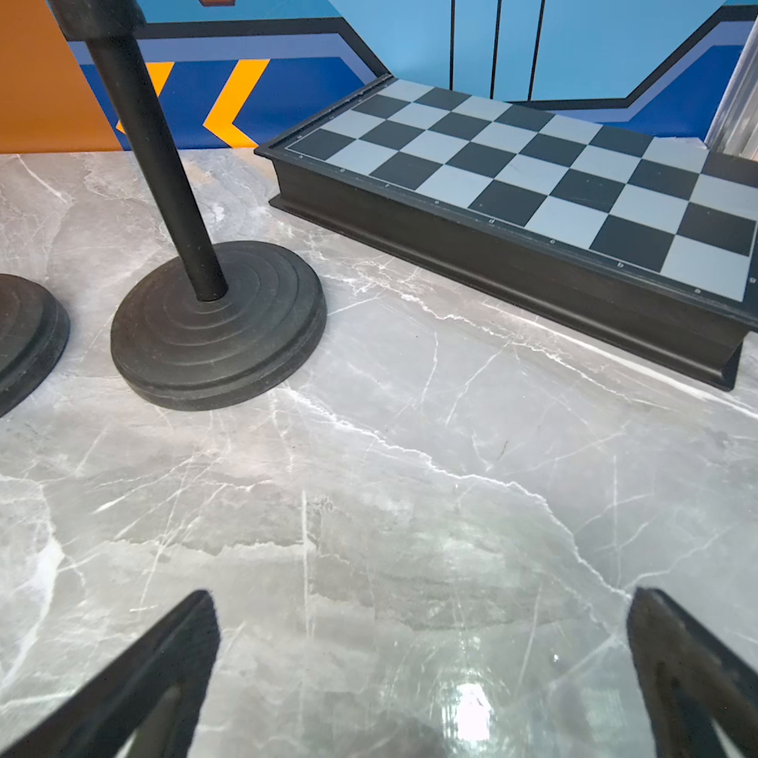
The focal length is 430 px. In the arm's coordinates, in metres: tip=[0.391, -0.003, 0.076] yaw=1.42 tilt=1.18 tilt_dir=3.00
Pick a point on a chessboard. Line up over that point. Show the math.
Chessboard: pixel (609, 214)
Spot straight below the gripper: (431, 665)
Offset right in the picture ≈ 0.101 m
Offset up in the picture ≈ 0.194 m
Picture right, in the arm's axes = (cos(yaw), sin(yaw)) = (cos(1.42), sin(1.42)) = (0.150, 0.989)
Picture up, in the arm's axes = (-sin(yaw), cos(yaw)) = (-0.989, 0.150)
Move = offset right · picture right + offset up · picture up = 0.101 · (0.150, 0.989) + 0.194 · (-0.989, 0.150) = (-0.177, 0.129) m
New position = tip + move = (0.391, -0.003) + (-0.177, 0.129) = (0.214, 0.126) m
Length of the move = √((-0.177)² + 0.129²) = 0.219 m
Lined up before moving (within 0.02 m)? 0.219 ≥ 0.02, so no
